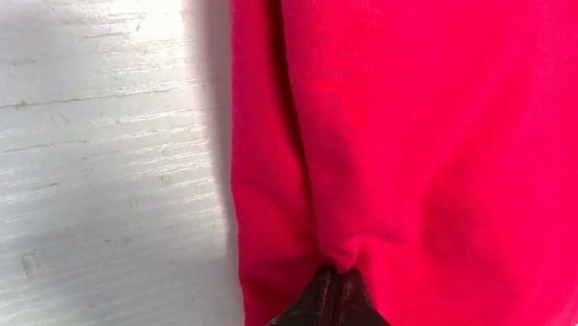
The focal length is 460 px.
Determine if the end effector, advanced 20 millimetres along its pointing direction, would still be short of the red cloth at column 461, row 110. Yes.
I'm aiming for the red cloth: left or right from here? Right.
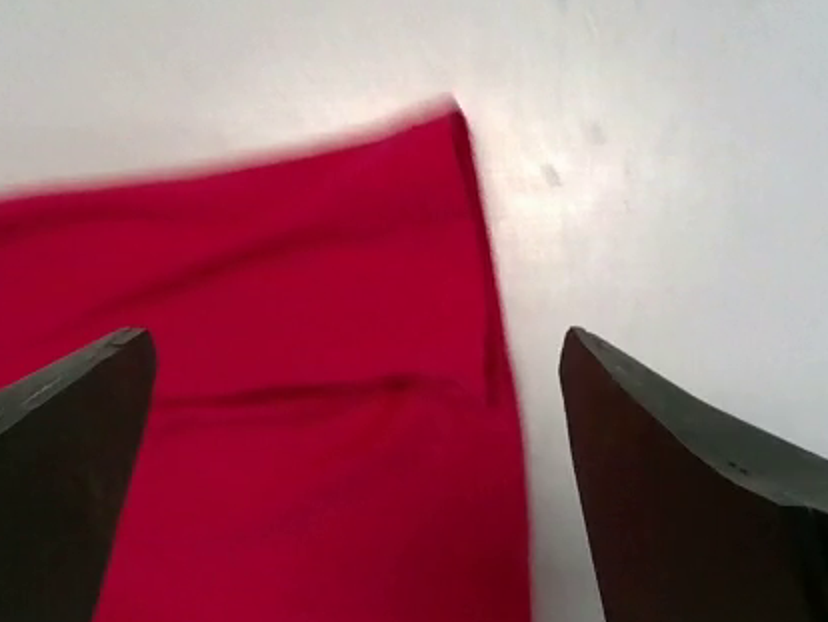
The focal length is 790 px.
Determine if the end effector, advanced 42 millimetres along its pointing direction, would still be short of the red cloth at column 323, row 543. No.
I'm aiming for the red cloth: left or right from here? Left.
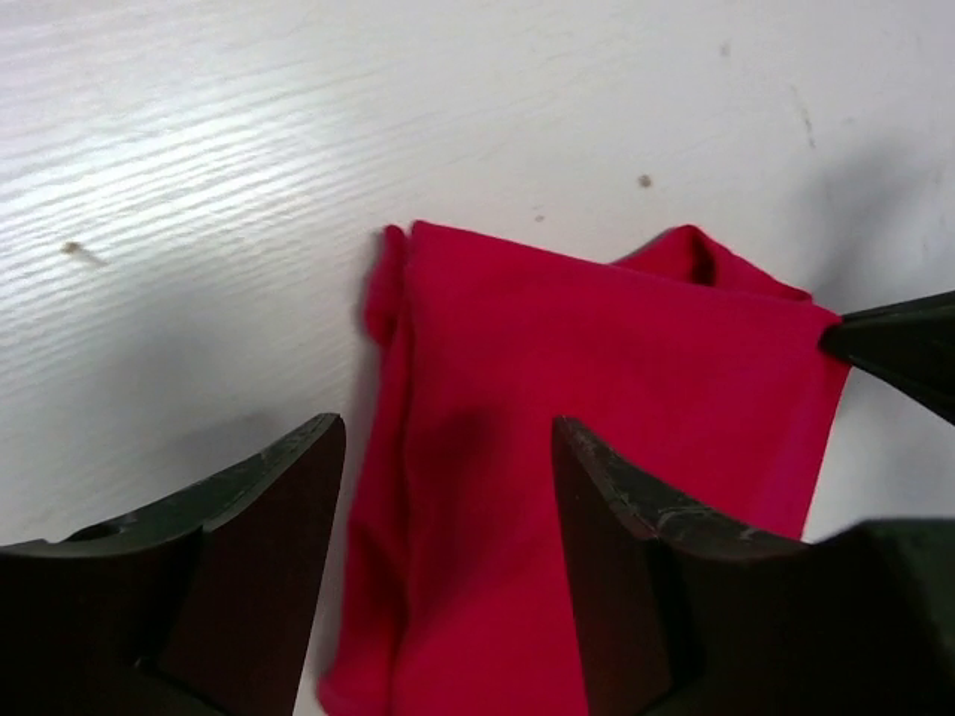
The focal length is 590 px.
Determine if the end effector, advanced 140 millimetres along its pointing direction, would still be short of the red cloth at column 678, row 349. No.
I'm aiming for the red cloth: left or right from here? Right.
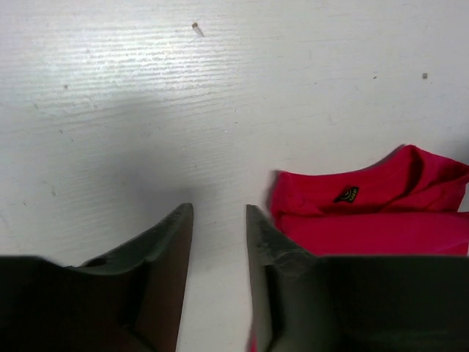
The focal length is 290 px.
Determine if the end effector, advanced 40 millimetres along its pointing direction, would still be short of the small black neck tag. Yes.
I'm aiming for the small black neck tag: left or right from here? Right.
